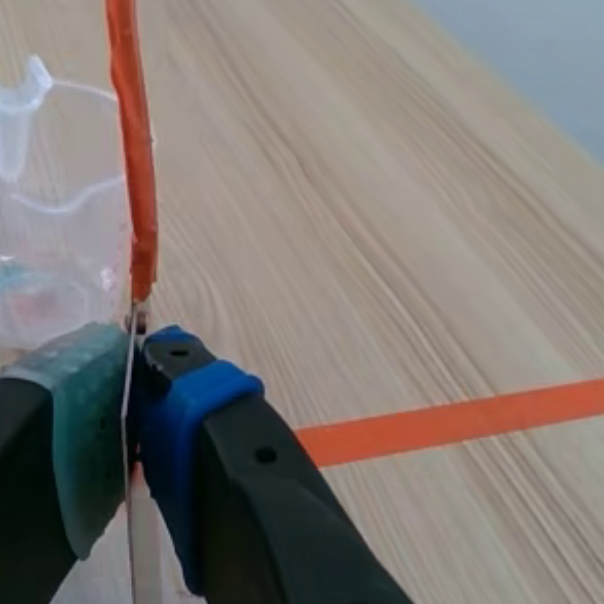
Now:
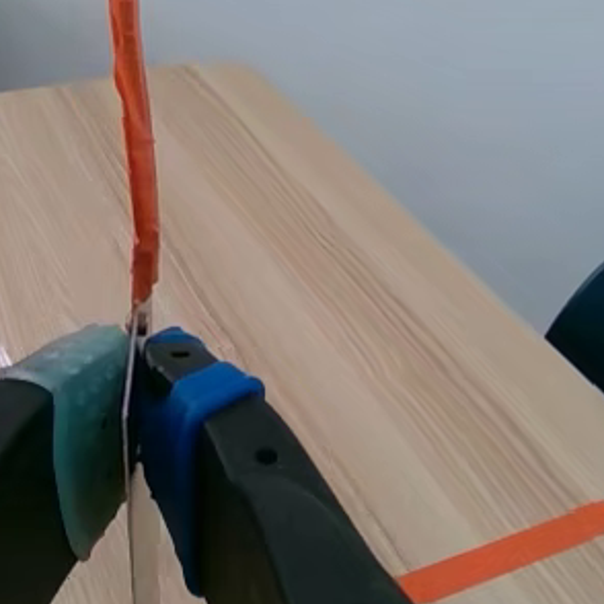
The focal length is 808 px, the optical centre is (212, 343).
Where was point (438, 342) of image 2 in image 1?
[527, 186]
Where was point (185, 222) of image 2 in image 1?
[244, 41]
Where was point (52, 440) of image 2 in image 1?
on the gripper
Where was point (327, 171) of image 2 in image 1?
[404, 22]
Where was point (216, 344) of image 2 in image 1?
[274, 150]
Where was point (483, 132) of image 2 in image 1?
[557, 46]
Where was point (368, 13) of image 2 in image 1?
out of view
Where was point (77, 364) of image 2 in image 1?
on the gripper
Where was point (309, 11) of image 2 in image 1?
out of view
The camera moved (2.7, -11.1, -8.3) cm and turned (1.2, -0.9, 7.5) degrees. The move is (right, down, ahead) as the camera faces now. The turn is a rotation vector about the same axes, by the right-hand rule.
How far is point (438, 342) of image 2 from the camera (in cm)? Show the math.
Match in image 1: (527, 186)
Lens distortion: small
Without the rotation = (527, 186) rotated by (-1.2, 0.9, -7.5) degrees = (518, 162)
Parallax in y = 162 - 342 = -180 px
Pixels from centre = 162 - 343 = -181 px
Depth = (focal length * move down - pixels from centre * move ahead) / parallax = (808 * (-11.1) - (-181) * (-8.3)) / (-180) = (-8968.8 - 1502.3) / (-180) = -10471.1 / (-180) = 58.2 cm
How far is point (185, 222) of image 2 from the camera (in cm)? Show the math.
Match in image 1: (244, 41)
Lens distortion: small
Without the rotation = (244, 41) rotated by (-1.2, 0.9, -7.5) degrees = (218, 58)
Parallax in y = 58 - 222 = -164 px
Pixels from centre = 58 - 343 = -285 px
Depth = (focal length * move down - pixels from centre * move ahead) / parallax = (808 * (-11.1) - (-285) * (-8.3)) / (-164) = (-8968.8 - 2365.5) / (-164) = -11334.3 / (-164) = 69.1 cm
